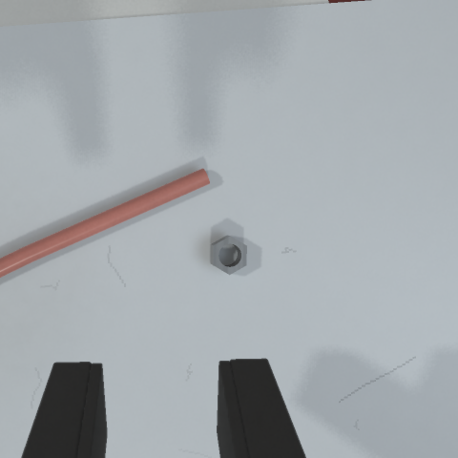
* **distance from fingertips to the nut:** 7 centimetres
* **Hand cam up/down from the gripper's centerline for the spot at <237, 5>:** Up
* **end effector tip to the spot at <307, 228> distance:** 8 centimetres
